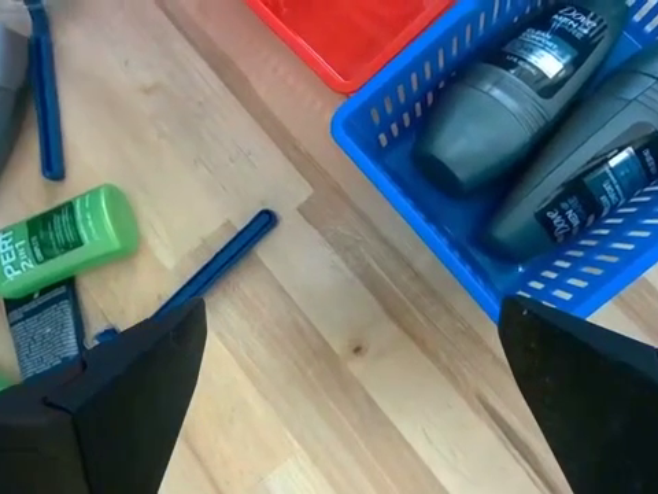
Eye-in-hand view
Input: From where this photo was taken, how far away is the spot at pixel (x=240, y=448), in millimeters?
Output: The spot at pixel (x=240, y=448) has a depth from the camera of 226 mm.
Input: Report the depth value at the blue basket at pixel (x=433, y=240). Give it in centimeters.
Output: From the lens, the blue basket at pixel (x=433, y=240) is about 16.1 cm away.
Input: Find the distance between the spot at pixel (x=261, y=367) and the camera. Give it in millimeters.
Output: The estimated depth of the spot at pixel (x=261, y=367) from the camera is 227 mm.
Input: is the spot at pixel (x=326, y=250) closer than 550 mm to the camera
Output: Yes
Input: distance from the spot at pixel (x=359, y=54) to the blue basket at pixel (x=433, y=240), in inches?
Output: The spot at pixel (x=359, y=54) and the blue basket at pixel (x=433, y=240) are 4.7 in apart.
